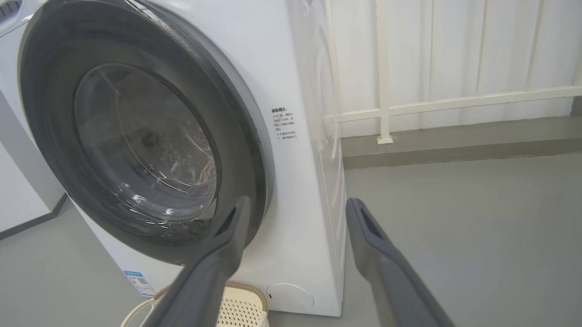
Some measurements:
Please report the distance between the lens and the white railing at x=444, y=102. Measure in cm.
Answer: 100.2 cm.
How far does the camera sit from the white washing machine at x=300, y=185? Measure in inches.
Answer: 14.8 in.
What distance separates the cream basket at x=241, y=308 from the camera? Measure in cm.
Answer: 51.2 cm.
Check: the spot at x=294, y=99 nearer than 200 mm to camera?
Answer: No.
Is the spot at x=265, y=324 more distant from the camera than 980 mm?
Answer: No.
